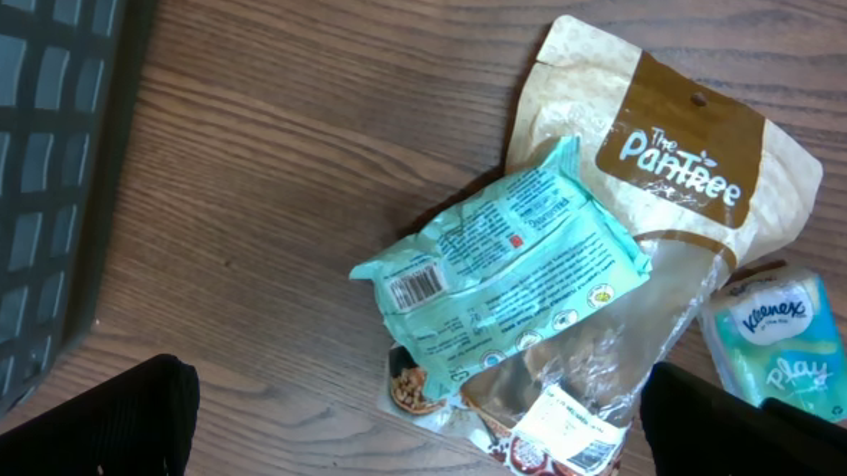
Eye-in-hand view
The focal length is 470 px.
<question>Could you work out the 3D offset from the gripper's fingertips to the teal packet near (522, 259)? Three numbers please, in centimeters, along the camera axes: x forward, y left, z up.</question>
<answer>(11.9, -5.1, 1.5)</answer>
